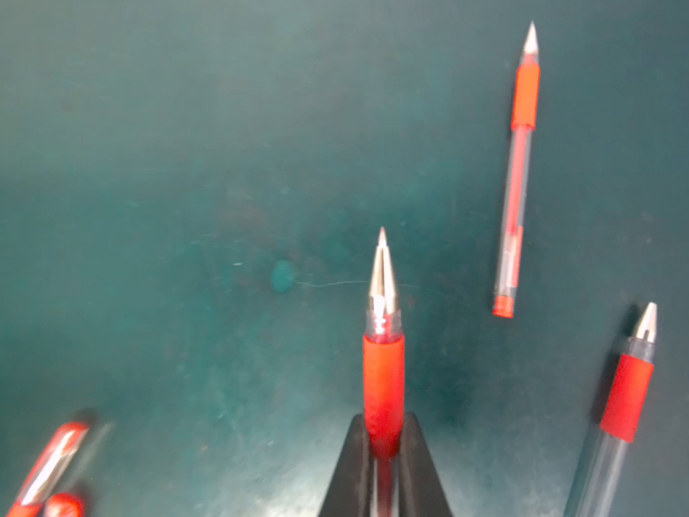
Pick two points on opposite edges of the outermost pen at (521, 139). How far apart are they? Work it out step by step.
Actual span ≈ 14.4 cm
Edges: (504, 316), (533, 23)
Span in the image = √((533 − 504)² + (316 − 23)²) = 294 px
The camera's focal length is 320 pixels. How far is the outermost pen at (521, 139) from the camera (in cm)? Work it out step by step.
Depth = focal length × actual span / span in the image = 320 × 14.4 / 294 = 15.7 cm
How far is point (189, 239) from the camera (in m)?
0.18
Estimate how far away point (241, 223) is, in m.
0.17
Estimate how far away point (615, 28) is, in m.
0.17
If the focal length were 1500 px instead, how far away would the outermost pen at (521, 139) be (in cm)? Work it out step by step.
Depth = focal length × actual span / span in the image = 1500 × 14.4 / 294 = 73.5 cm
